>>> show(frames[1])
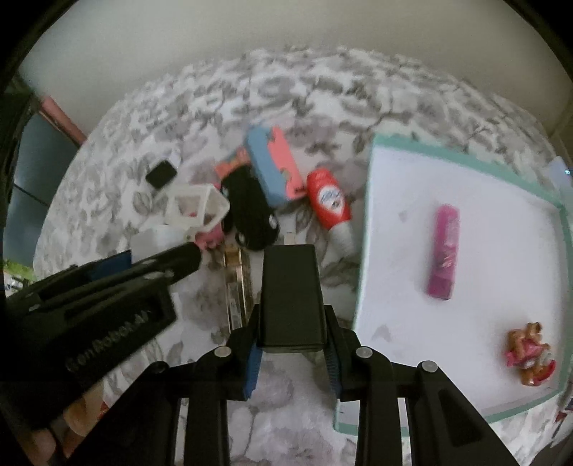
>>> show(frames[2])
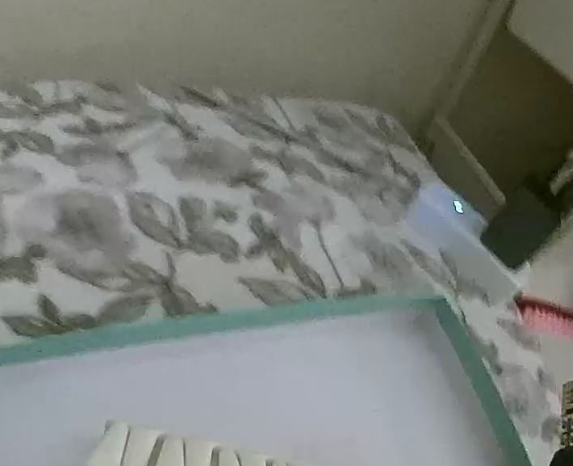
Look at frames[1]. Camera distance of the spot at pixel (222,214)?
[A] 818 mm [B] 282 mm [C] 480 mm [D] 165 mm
D
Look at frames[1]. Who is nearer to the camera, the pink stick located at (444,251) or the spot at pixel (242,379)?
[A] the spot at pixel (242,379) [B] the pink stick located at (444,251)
A
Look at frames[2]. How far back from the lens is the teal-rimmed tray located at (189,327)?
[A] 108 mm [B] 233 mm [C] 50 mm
B
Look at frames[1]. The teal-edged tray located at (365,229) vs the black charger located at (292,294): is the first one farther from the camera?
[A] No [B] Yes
B
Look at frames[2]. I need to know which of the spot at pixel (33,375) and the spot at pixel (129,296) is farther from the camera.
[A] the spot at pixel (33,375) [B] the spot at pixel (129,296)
B
